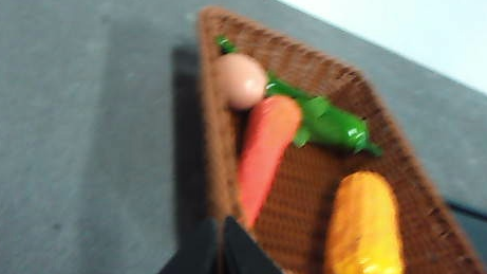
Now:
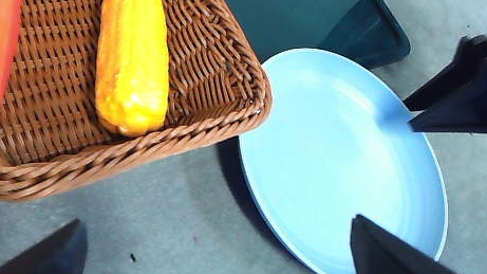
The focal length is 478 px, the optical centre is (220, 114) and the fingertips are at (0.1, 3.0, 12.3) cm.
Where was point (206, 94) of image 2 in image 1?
out of view
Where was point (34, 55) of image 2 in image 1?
[271, 213]
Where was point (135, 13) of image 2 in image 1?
[375, 200]
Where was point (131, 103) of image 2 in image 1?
[370, 269]
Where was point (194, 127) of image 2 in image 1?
out of view
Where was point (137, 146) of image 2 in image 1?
out of view
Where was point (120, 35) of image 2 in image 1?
[361, 212]
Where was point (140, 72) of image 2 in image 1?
[381, 245]
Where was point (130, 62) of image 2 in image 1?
[372, 234]
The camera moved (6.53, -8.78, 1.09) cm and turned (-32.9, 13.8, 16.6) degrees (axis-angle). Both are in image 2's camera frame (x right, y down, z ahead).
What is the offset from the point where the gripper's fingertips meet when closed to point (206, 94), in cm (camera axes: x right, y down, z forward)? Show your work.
Same point in image 1: out of view, so can't triangulate
Depth ≈ 33.9 cm
Right of the camera = (x − centre x) × depth / focal length = (206 − 220) × 33.9 / 478 = -1.0 cm
Down from the camera = (y − centre y) × depth / focal length = (94 − 114) × 33.9 / 478 = -1.4 cm
From the fingertips = (right, down, depth) − fingertips = (-1.0, -1.4, 33.9) − (0.1, 3.0, 12.3) = (-1.1, -4.4, 21.6) cm
Between the fingers? no
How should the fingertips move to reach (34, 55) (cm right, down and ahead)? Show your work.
Same point in image 1: (271, 213)
Lens distortion: small
Without the rotation = (271, 213) rotated by (32.9, -13.8, -16.6) degrees = (138, -71)
Shift in y = -71 − 55 = -126 px
Pixels from centre = -71 − 114 = -185 px
Depth = (focal length × move down − pixels from centre × move ahead) / shift = (478 × (-8.78) − (-185) × 1.09) / (-126) = (-4196.84 − (-201.65)) / (-126) = -3995.19 / (-126) = 31.7 cm
Right of the camera = (x − centre x) × depth / focal length = (34 − 220) × 31.7 / 478 = -12.3 cm
Down from the camera = (y − centre y) × depth / focal length = (55 − 114) × 31.7 / 478 = -3.9 cm
From the fingertips = (right, down, depth) − fingertips = (-12.3, -3.9, 31.7) − (0.1, 3.0, 12.3) = (-12.4, -6.9, 19.4) cm
Between the fingers? no
